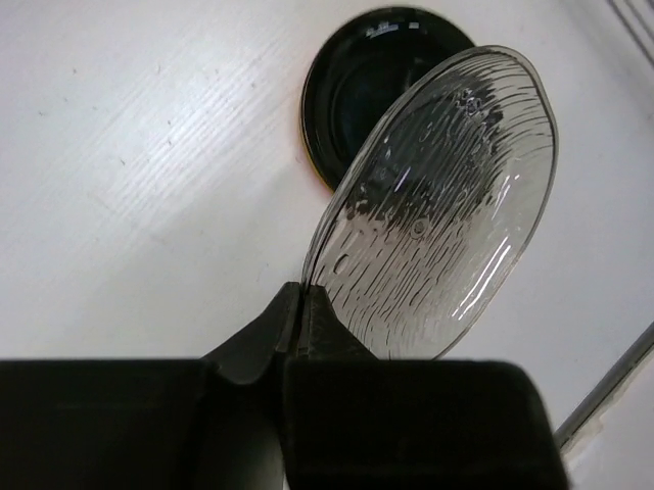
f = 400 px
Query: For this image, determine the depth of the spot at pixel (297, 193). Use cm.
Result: around 30.5 cm
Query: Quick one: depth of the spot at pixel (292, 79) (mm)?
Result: around 294 mm
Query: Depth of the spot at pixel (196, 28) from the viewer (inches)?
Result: around 10.9 in
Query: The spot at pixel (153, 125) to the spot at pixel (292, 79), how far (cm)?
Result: around 10.5 cm
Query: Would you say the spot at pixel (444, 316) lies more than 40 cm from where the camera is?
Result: no
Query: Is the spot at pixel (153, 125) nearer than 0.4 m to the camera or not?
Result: yes
